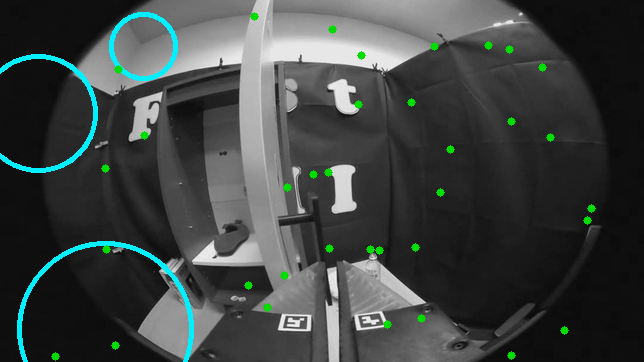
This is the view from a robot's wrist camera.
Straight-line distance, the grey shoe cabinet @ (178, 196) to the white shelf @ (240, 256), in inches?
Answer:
11.1
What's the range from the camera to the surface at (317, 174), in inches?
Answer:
41.5
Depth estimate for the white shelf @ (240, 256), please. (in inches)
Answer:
20.9
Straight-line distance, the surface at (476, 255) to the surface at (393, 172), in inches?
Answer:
29.3
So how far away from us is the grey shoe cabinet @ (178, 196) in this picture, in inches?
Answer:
18.0
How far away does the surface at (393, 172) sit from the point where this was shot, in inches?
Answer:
44.9
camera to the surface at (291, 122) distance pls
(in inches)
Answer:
39.0
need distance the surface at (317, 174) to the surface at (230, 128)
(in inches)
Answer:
21.4
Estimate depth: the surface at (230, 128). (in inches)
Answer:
25.7
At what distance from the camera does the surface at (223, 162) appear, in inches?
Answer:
26.2
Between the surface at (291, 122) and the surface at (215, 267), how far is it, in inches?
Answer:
34.1
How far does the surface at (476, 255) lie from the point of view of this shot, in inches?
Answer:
24.8
